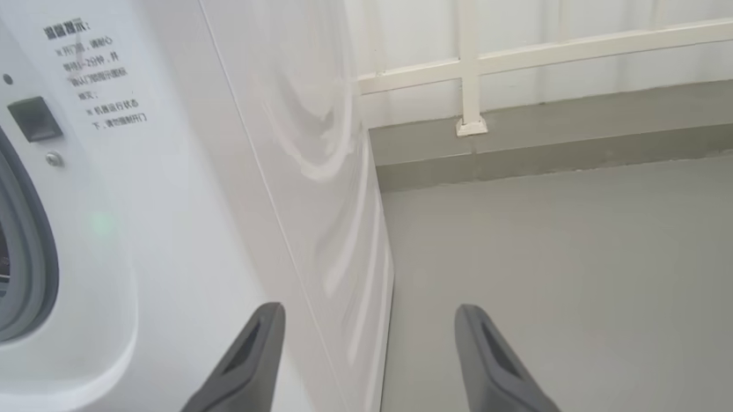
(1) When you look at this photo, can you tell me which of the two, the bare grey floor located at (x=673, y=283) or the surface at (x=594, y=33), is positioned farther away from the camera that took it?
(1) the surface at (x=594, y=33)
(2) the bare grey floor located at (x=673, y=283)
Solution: 1
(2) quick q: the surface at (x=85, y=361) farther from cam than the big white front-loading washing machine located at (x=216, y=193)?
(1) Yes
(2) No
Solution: 1
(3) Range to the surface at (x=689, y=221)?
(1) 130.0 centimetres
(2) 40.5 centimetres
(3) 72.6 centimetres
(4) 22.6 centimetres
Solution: 3
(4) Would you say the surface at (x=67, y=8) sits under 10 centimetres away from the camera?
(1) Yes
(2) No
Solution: 2
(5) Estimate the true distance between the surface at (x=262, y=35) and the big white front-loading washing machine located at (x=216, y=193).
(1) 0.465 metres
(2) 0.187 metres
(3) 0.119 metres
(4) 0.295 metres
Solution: 3
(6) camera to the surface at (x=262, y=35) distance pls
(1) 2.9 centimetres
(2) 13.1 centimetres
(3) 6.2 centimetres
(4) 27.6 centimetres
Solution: 4
